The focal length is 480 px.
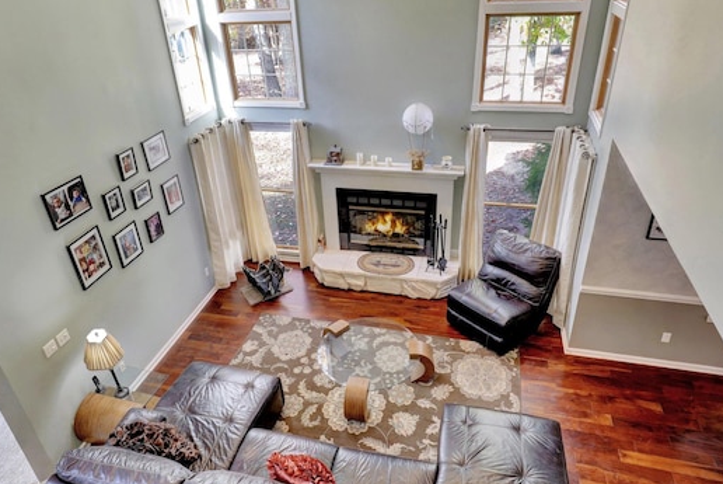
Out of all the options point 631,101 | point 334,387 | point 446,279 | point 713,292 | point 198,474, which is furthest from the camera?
point 446,279

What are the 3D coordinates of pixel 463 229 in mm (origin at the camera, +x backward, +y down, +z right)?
(-6066, -162, 1271)

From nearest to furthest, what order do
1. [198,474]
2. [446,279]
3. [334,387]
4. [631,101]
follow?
[198,474]
[631,101]
[334,387]
[446,279]

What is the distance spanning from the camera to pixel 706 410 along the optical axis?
14.9ft

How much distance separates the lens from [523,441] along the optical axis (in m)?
3.60

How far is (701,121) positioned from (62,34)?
4.44 meters

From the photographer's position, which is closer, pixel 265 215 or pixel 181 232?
pixel 181 232

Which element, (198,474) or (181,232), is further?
(181,232)

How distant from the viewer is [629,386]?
15.9 ft

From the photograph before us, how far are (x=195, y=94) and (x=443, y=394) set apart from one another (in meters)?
4.55

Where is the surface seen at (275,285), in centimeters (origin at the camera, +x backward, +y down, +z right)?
(-634, 57, -115)

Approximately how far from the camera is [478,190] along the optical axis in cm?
578

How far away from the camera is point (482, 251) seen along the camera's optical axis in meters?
6.30

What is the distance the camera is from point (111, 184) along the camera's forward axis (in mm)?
4407

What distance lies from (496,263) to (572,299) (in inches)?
34.5

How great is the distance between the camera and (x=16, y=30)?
132 inches

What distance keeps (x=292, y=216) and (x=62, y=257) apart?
348cm

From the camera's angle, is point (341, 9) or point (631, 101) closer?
point (631, 101)

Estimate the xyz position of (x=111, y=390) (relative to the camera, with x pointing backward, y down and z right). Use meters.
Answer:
(-4.39, 1.36, -2.30)

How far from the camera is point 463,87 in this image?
5466 millimetres

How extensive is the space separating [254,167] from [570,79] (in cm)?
396

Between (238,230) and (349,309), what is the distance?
202cm

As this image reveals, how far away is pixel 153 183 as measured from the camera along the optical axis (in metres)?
5.06
